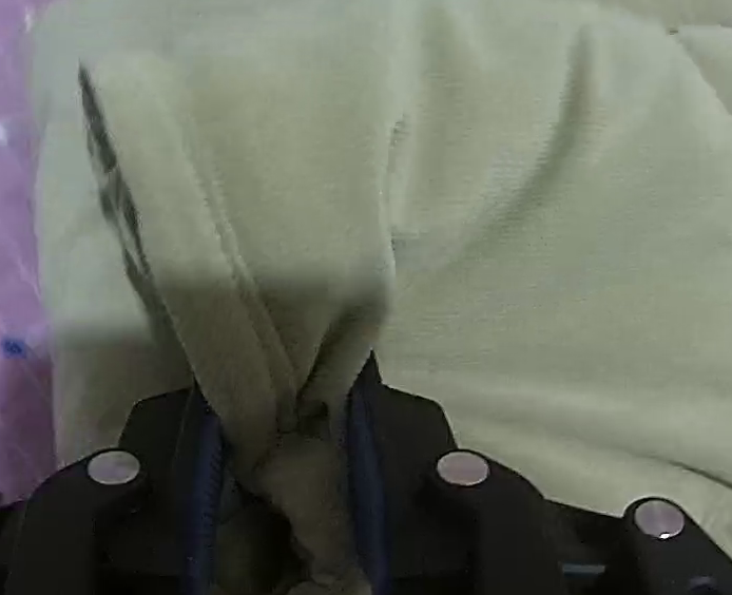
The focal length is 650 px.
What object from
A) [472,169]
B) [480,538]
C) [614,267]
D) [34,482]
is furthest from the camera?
[34,482]

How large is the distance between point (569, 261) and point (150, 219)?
0.10 m

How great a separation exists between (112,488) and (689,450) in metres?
0.16

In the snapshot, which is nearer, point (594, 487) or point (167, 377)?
point (167, 377)

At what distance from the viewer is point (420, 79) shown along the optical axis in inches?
5.15

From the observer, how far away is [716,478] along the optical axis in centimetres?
17.9

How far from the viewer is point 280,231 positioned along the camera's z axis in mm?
98

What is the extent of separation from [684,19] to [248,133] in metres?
0.25

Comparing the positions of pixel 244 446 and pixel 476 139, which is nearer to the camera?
pixel 244 446

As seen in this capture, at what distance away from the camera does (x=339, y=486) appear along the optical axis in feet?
0.32

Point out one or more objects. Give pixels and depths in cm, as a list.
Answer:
- hoodie [542,202]: 15.0 cm

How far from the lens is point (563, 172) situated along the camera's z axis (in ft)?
0.49

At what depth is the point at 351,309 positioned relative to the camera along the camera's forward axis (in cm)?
9.9

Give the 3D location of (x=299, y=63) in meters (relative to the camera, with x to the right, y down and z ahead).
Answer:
(-0.012, -0.043, 0.113)

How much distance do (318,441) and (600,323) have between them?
0.306 ft

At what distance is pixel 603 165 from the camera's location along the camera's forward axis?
156 mm

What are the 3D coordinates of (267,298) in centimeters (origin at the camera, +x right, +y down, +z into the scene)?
(-1.5, 0.0, 9.7)

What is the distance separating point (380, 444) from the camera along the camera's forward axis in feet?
0.28
